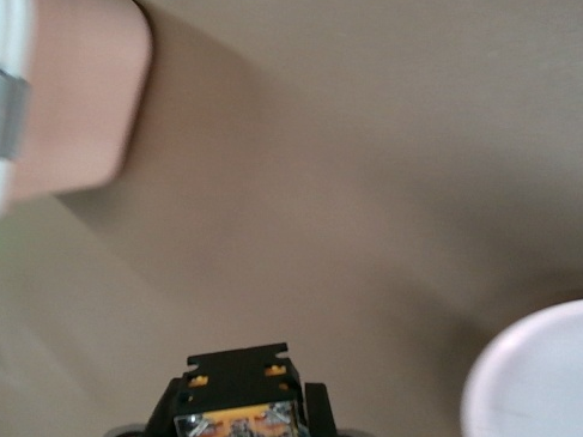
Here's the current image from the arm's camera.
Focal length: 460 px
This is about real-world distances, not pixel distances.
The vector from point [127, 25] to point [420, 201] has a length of eleven inches.
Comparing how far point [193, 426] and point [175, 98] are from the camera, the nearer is point [193, 426].
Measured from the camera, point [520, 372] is twelve inches away.
